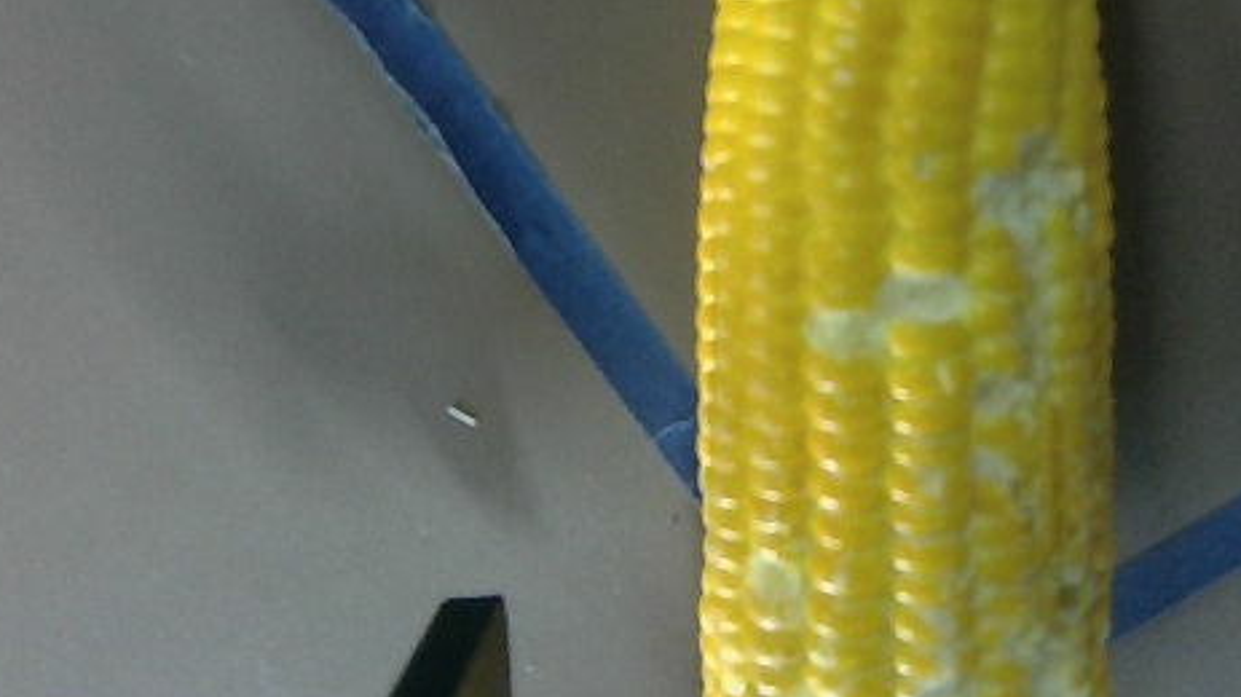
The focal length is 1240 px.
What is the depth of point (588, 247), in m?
0.173
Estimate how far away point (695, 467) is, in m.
0.180
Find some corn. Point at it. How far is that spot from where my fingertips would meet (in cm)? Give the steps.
Where the fingertips would meet: pixel (878, 617), depth ≈ 16.0 cm
Corn: pixel (909, 449), depth ≈ 12.9 cm
Ahead = object depth - fingertip depth = 12.9 - 16.0 = -3.1 cm
Right of the fingertips ≈ 0.1 cm
Down from the fingertips ≈ -2.9 cm
Straight-line distance = sqrt(ahead^2 + right^2 + down^2) = sqrt((-3.1)^2 + 0.1^2 + (-2.9)^2) = 4.2 cm
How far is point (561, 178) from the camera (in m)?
0.171
